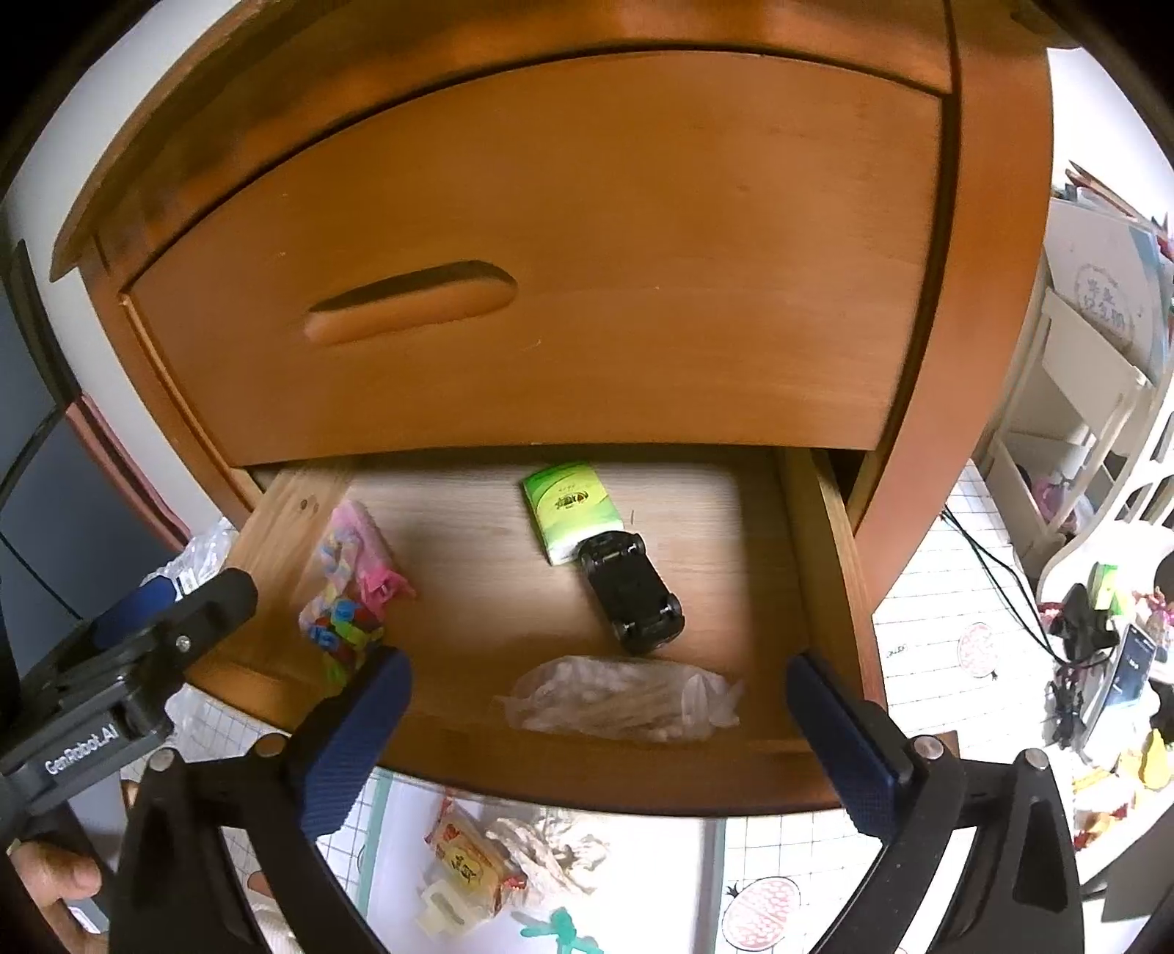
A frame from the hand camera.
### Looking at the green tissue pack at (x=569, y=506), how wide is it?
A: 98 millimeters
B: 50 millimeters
B

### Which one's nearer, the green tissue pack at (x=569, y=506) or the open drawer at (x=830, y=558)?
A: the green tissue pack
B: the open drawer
B

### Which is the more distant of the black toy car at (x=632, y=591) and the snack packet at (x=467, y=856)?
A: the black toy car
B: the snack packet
B

